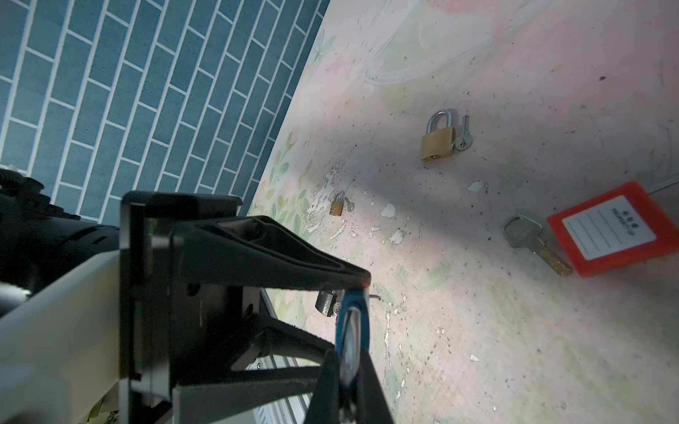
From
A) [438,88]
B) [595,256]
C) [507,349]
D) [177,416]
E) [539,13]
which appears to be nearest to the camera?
[177,416]

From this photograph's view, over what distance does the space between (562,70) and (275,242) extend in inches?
10.11

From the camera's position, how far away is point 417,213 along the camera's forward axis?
0.875ft

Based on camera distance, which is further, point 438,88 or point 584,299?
point 438,88

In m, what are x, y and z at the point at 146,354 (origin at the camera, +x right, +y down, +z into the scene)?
(-0.079, 0.055, 0.099)

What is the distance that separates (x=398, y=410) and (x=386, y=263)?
0.431ft

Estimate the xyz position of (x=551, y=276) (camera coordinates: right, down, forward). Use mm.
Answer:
(150, 43, 168)

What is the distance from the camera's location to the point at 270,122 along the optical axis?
0.724 meters

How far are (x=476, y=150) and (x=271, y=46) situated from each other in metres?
0.634

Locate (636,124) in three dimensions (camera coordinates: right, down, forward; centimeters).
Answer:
(19.4, -5.4, 15.8)

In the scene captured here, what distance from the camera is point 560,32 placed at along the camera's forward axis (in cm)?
20.9

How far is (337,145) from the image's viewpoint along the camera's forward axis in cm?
42.8

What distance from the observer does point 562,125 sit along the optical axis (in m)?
0.189

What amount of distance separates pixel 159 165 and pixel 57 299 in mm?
665

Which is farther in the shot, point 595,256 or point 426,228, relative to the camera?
point 426,228

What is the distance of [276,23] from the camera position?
2.150 feet

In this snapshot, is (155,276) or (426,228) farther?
(426,228)

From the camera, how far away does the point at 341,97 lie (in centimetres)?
46.6

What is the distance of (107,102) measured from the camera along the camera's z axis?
21.44 inches

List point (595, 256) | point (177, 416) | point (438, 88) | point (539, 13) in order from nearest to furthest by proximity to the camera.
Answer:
point (177, 416) → point (595, 256) → point (539, 13) → point (438, 88)

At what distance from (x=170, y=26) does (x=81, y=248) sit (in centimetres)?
62.8

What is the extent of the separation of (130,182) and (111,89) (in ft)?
0.628

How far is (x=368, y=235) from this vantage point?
0.315 m
